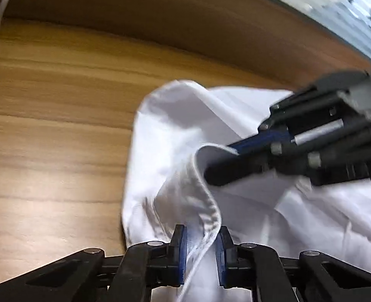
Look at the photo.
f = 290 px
<question>how far away is the spot at (44, 59) from the camera in this shot
Answer in a sentence.</question>
<answer>From where the picture was taken, the spot at (44, 59) is about 0.29 meters away.</answer>
<question>what is distance between the brown wood-grain tabletop located at (32, 144) and the spot at (3, 131)
Answer in a sentence.</question>
<answer>The segment joining the brown wood-grain tabletop located at (32, 144) and the spot at (3, 131) has a length of 0.03 meters.</answer>
<question>Find the distance between the brown wood-grain tabletop located at (32, 144) and the camera. Answer in a sentence.</question>
<answer>The brown wood-grain tabletop located at (32, 144) is at a depth of 0.22 meters.</answer>
<question>distance from camera to the spot at (63, 160)? Answer in a sentence.</question>
<answer>From the lens, the spot at (63, 160) is about 0.22 meters away.</answer>
